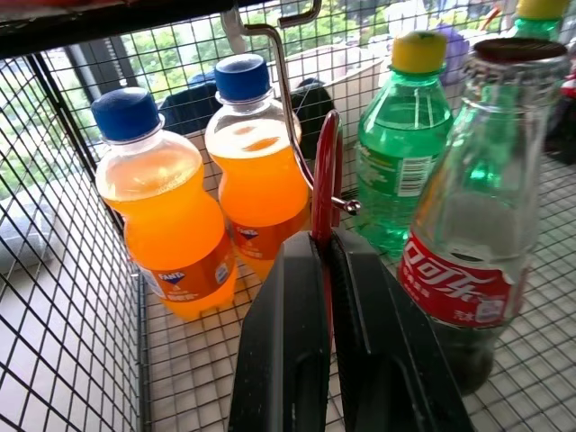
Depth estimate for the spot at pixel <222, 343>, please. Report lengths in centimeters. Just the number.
23.9
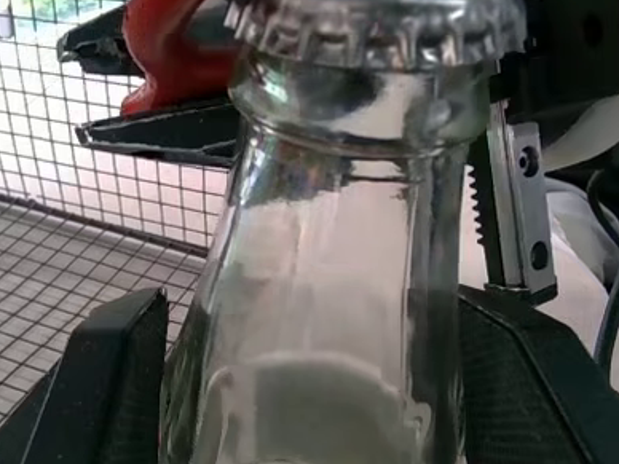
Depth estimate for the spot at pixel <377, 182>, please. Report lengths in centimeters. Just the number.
7.8
